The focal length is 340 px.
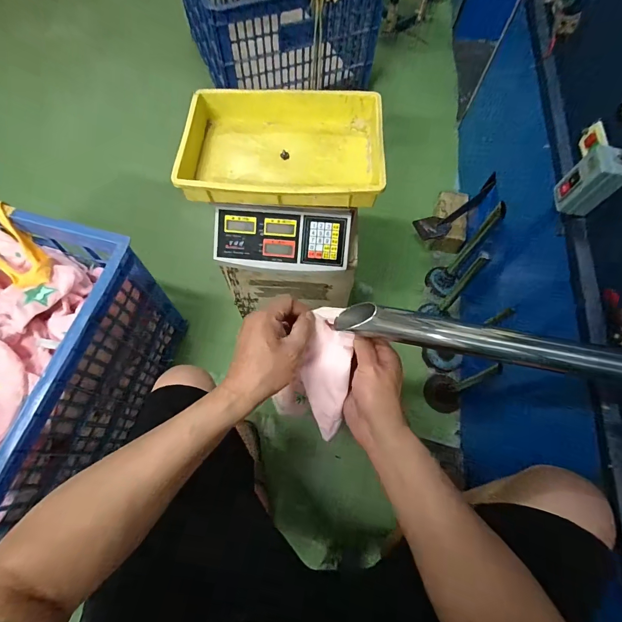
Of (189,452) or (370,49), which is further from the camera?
(370,49)

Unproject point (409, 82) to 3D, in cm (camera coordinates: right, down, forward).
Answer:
(51.4, -120.5, 178.7)

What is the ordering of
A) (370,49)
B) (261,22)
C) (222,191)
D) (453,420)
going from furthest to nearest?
(370,49) → (261,22) → (453,420) → (222,191)

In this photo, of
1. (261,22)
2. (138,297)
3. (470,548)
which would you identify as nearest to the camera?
(470,548)

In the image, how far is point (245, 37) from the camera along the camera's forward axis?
3.724ft

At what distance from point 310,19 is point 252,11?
0.199m

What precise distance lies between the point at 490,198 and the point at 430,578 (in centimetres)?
98.3

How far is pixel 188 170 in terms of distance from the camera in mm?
641

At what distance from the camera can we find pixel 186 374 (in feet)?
1.885

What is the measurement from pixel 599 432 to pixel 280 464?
67.4 cm

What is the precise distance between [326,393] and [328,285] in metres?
0.387

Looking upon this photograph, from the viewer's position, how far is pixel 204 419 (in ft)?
1.094

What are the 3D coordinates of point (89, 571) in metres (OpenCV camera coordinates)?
(-0.181, 0.212, 0.281)

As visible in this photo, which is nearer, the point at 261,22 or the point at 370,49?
the point at 261,22

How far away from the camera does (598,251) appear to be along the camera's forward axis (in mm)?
588

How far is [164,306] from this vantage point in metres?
0.919

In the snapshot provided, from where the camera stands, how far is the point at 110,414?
0.801 meters

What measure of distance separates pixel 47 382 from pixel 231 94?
0.616 metres

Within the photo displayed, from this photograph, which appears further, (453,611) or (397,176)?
(397,176)

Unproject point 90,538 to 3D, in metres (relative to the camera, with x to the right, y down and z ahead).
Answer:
(-0.185, 0.191, 0.288)

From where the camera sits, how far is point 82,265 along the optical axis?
80.8cm

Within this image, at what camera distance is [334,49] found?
51.51 inches

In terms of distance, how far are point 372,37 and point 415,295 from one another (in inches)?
39.89
